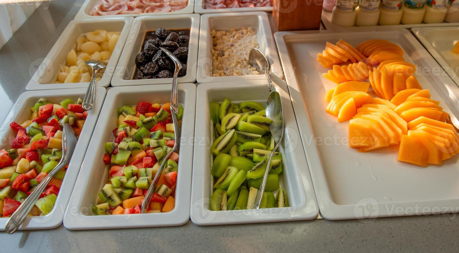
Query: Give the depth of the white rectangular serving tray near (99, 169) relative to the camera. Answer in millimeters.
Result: 619 mm
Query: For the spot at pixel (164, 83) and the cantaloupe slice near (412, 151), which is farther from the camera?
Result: The spot at pixel (164, 83)
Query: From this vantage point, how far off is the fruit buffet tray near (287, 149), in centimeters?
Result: 64.0 cm
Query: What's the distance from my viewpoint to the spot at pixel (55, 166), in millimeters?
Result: 613 mm
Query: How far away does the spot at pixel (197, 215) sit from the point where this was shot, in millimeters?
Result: 530 mm
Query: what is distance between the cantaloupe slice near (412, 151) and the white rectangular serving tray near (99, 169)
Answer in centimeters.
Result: 51.7 cm
